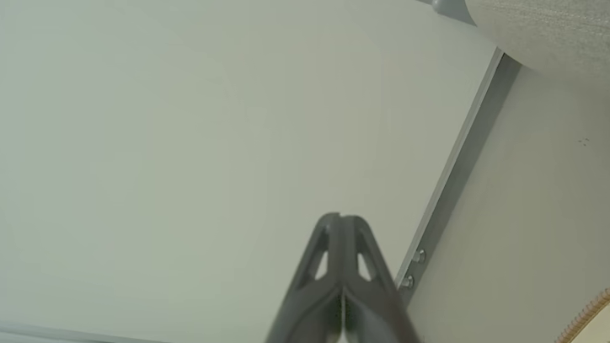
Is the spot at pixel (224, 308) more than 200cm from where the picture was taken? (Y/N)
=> N.
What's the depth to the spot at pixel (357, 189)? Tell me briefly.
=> 92.6cm.
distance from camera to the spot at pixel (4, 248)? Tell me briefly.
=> Roughly 93.9cm from the viewpoint.
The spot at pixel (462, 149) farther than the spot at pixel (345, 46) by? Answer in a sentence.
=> Depth difference is 14.3cm.
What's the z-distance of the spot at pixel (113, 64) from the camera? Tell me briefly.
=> Looks like 79.2cm.
